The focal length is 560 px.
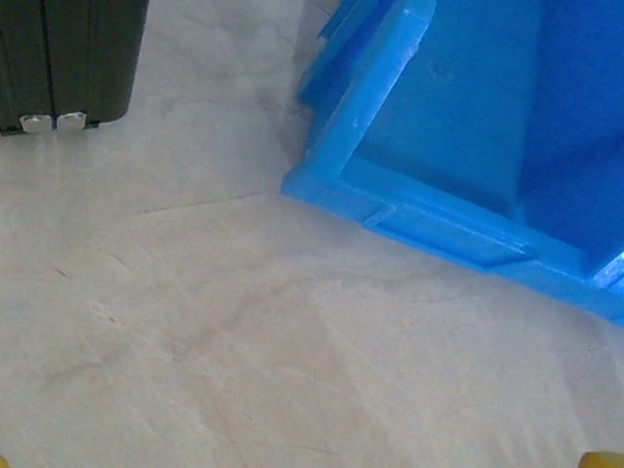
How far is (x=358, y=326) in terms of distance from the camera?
0.269m

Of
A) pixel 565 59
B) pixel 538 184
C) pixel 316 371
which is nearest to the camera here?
pixel 316 371

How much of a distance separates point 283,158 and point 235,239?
0.048 m

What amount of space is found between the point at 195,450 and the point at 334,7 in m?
0.233

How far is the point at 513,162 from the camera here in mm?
328

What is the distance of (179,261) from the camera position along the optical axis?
242 millimetres

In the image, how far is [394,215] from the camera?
240 mm

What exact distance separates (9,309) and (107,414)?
57mm

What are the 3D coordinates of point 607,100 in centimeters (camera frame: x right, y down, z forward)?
(14.8, -6.7, 29.0)

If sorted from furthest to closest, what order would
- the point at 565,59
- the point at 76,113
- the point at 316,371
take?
the point at 565,59
the point at 316,371
the point at 76,113

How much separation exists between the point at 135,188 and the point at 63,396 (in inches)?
3.60

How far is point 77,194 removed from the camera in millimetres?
231

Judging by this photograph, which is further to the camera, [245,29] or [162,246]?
[245,29]

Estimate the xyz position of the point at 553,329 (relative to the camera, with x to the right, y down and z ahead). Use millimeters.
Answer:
(136, 54, 316)

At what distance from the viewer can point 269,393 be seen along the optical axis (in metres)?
0.244

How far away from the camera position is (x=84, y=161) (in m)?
0.236

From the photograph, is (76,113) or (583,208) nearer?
(76,113)

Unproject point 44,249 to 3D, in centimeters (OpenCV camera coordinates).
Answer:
(-10.9, 0.6, 22.1)

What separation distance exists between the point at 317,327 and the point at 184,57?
14.1 centimetres

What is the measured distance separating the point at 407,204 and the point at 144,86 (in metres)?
0.129

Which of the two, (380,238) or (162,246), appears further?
(380,238)

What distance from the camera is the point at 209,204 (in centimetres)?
25.3

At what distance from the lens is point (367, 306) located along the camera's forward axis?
0.273m
